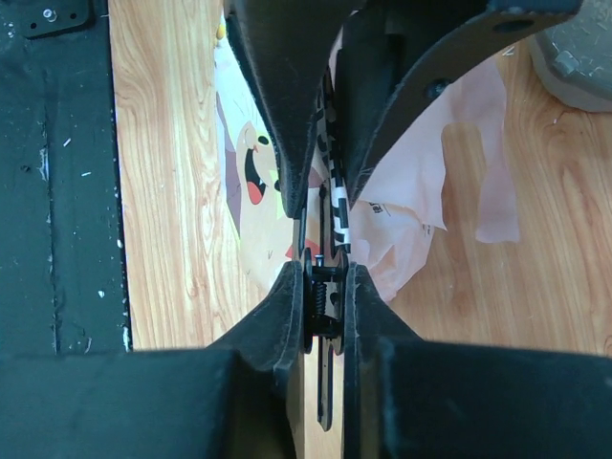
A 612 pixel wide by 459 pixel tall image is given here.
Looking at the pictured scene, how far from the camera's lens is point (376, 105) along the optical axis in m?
0.123

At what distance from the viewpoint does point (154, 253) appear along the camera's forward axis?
34.7 centimetres

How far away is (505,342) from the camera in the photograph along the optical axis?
29.0cm

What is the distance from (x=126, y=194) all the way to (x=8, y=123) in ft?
0.451

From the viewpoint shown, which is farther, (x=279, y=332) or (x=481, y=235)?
(x=481, y=235)

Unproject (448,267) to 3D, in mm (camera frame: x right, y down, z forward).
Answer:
(107, 28, 304)

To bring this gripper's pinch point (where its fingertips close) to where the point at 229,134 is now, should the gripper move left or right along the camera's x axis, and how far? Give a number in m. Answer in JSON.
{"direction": "left", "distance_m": 0.044}

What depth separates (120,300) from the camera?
34.5cm

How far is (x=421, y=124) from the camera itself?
22.1cm

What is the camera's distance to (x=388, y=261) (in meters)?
0.210

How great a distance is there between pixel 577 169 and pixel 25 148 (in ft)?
1.518

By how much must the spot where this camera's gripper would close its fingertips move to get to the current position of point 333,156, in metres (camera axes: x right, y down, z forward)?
(0.010, -0.045, 0.008)

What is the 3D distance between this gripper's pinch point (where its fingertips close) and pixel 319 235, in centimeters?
1.8

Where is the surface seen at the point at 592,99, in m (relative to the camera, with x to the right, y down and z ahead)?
(0.191, -0.087, 0.263)

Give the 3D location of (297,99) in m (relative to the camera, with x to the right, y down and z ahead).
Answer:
(-0.002, -0.033, 0.104)

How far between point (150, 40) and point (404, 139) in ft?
0.912

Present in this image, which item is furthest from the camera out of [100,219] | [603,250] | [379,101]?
[100,219]

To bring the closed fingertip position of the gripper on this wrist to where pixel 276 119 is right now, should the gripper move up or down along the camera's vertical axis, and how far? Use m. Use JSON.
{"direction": "up", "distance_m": 0.047}

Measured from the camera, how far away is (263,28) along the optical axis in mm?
79

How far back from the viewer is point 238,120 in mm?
226

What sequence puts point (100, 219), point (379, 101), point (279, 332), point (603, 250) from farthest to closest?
point (100, 219), point (603, 250), point (379, 101), point (279, 332)

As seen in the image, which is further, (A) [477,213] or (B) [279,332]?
(A) [477,213]

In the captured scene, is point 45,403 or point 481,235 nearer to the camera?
point 45,403

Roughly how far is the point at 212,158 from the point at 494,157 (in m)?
0.227

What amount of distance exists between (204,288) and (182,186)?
3.45 inches

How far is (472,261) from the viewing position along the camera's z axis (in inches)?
11.85
